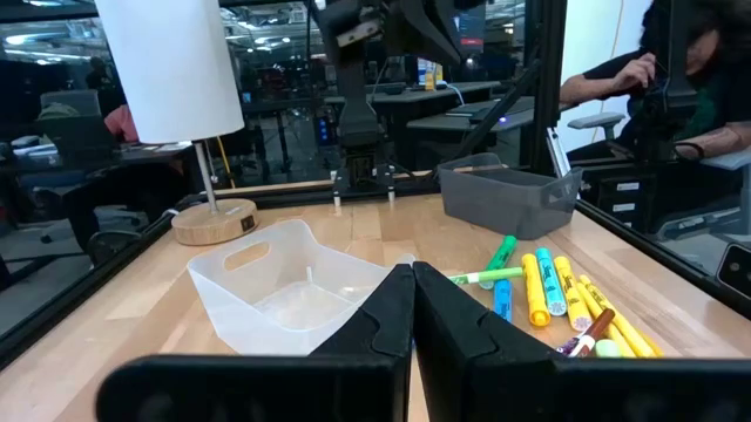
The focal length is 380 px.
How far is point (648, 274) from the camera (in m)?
0.44
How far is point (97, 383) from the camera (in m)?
0.34
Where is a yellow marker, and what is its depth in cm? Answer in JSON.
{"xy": [580, 318], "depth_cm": 36.1}
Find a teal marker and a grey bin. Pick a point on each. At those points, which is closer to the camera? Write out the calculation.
Teal marker: pixel (554, 293), depth ≈ 39.1 cm
Grey bin: pixel (518, 203), depth ≈ 53.3 cm
Compare the depths: 39.1 < 53.3
Closer: teal marker
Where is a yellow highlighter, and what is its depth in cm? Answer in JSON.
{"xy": [640, 347], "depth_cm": 31.6}
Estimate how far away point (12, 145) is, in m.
2.56
